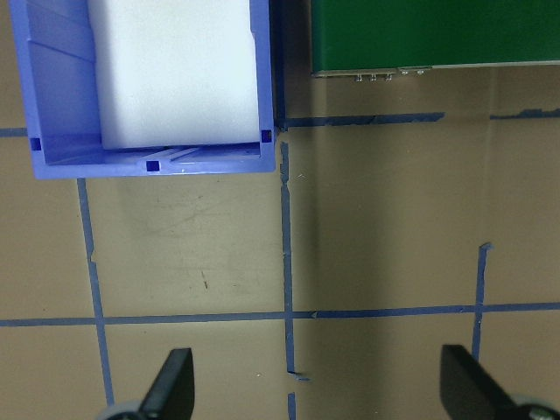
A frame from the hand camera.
Operator: From the camera, how far is point 477,63? No need to be exact. Tell me briefly.
Robot: Looking through the camera, point 477,63 is about 38 cm away.
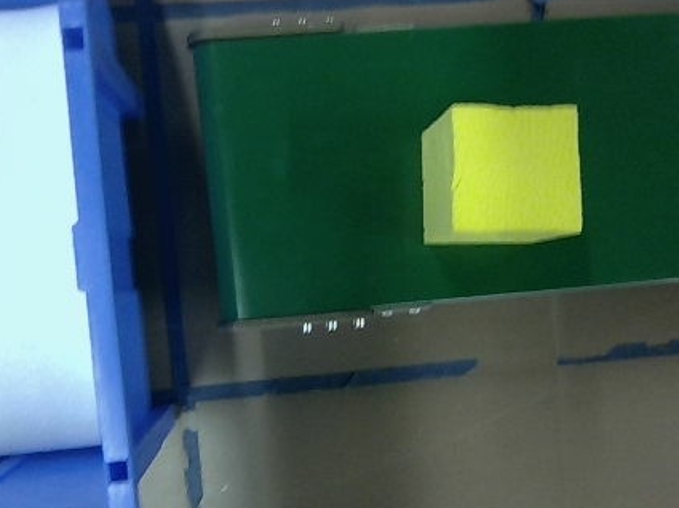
Operator: From the camera, how far is point 564,138? No need to be exact. Tell me briefly.
Robot: Looking through the camera, point 564,138 is about 34 cm away.
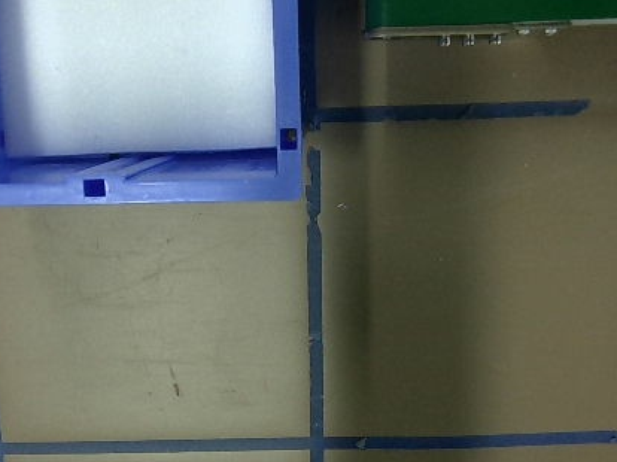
Operator: From the camera, how far is point 2,100? No need to be exact. Tell me briefly.
Robot: Looking through the camera, point 2,100 is about 43 cm away.
